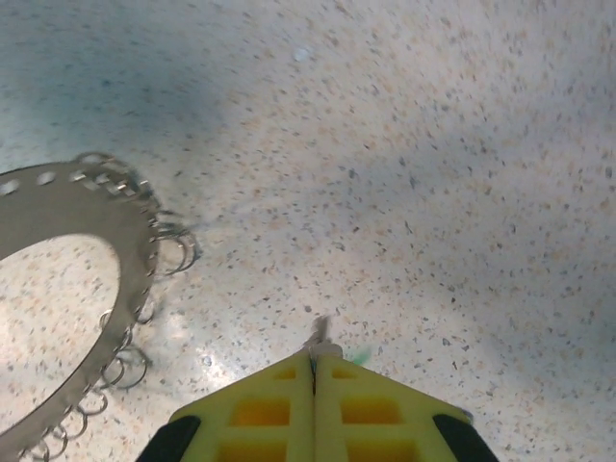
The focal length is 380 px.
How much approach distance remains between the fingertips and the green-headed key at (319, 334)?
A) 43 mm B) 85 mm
B
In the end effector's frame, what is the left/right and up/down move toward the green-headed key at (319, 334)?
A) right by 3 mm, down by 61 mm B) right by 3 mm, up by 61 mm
A
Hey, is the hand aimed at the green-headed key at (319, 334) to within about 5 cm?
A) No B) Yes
A
